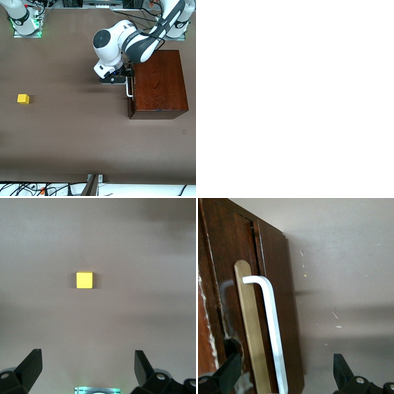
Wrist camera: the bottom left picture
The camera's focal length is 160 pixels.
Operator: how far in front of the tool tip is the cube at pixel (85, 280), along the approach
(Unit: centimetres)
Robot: 34.6 cm
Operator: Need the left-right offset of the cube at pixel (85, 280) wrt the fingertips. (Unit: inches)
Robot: left by 1.3 in
